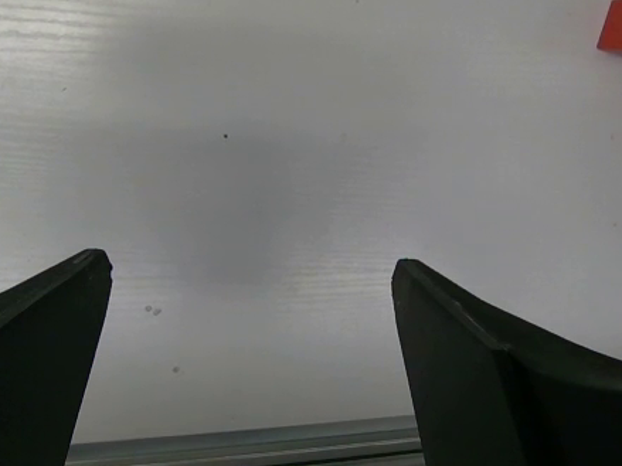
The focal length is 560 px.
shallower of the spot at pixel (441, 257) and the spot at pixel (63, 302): the spot at pixel (63, 302)
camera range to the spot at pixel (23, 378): 3.8 in
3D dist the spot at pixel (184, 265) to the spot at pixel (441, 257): 6.2 in
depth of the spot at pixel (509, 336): 3.7 in
